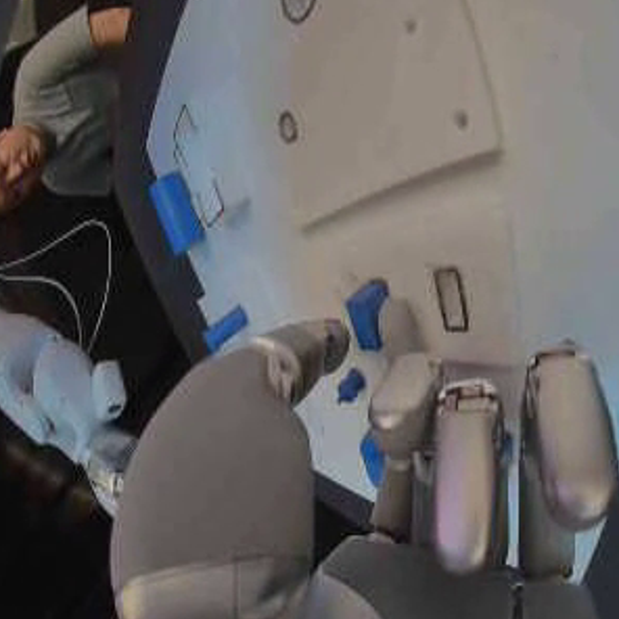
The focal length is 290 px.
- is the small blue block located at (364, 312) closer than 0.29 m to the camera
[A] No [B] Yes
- [B]
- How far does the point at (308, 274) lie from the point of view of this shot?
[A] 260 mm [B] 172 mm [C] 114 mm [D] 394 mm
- [B]
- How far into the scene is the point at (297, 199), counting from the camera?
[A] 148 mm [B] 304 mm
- [A]
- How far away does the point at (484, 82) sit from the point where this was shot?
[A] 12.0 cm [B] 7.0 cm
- [B]
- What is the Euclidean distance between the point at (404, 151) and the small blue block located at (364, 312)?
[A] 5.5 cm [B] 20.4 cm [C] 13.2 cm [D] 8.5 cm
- [A]
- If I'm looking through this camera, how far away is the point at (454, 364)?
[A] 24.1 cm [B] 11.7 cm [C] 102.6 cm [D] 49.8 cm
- [B]
